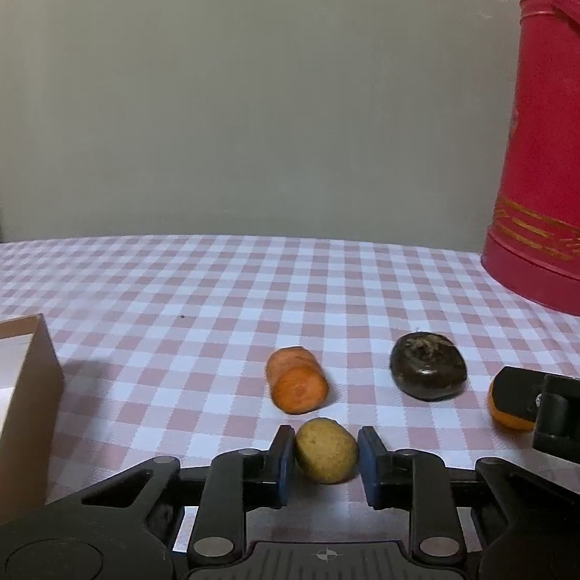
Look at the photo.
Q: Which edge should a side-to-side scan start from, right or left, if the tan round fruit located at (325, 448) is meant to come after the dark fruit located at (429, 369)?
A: Right
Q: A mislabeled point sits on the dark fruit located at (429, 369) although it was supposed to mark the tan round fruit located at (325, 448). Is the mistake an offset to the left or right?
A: Right
